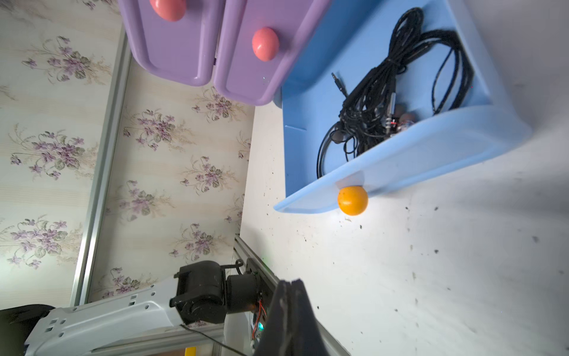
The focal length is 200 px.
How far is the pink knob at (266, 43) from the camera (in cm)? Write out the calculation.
True size ≈ 2.3 cm
Edge pixels: (253, 50), (278, 38)
Apparent size = √((278 - 253)² + (50 - 38)²) = 28 px
Distance = focal length × true size / apparent size = 200 × 2.3 / 28 = 16.4 cm
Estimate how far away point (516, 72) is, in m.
0.111
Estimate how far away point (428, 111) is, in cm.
14.7
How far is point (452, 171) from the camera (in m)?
0.132
